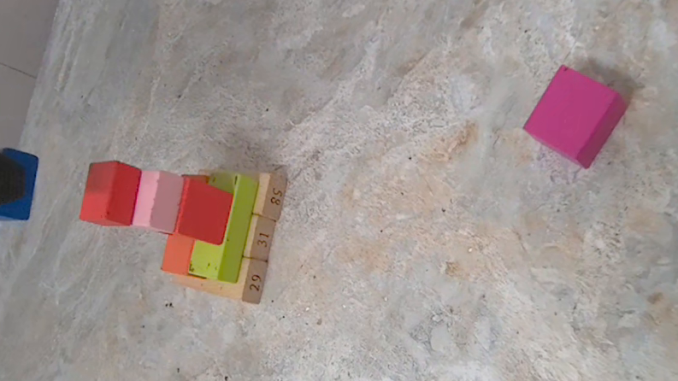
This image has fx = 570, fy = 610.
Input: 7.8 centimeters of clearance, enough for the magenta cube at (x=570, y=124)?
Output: Yes
